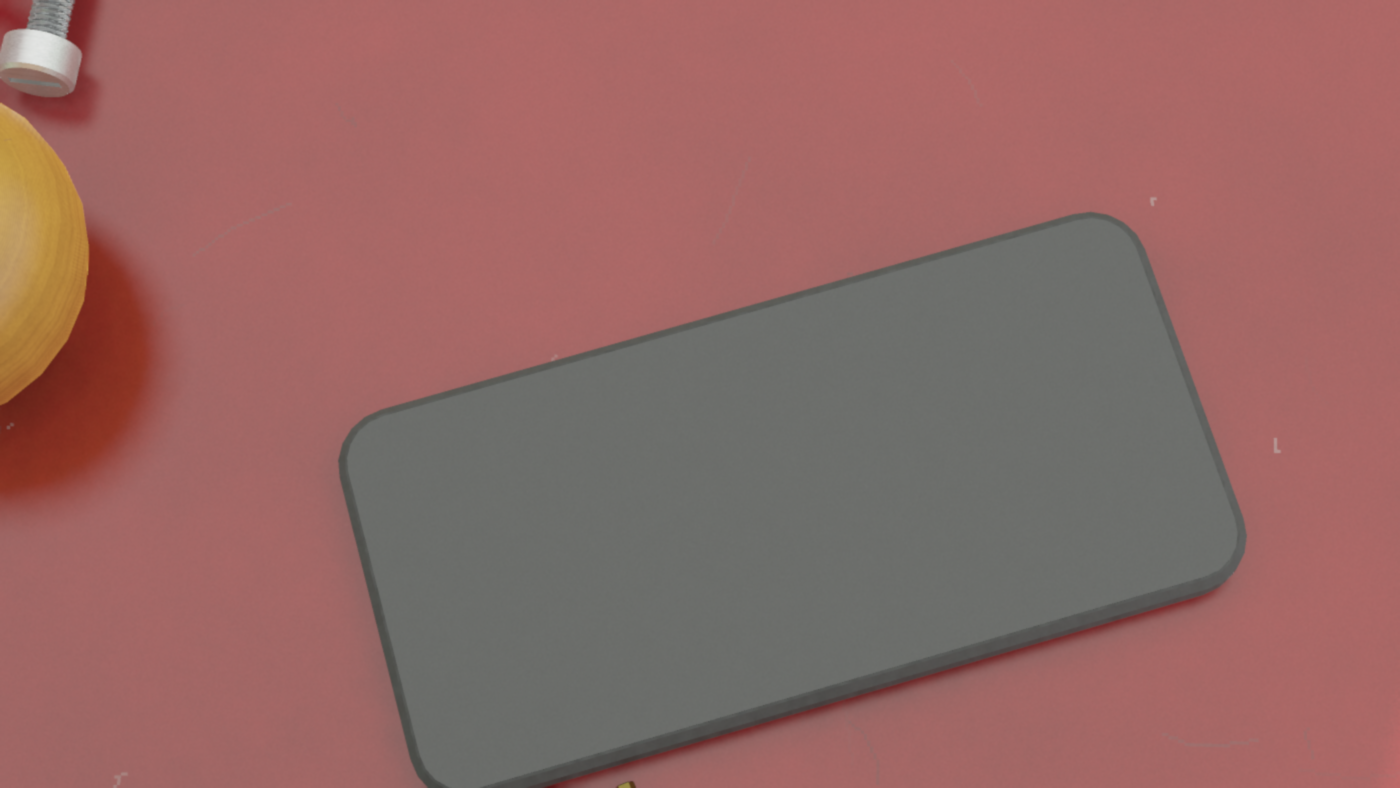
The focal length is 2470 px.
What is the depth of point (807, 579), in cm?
45.1
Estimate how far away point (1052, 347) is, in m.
0.463
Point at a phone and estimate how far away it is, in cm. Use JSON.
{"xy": [786, 506], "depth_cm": 45.6}
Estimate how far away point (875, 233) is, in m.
0.480
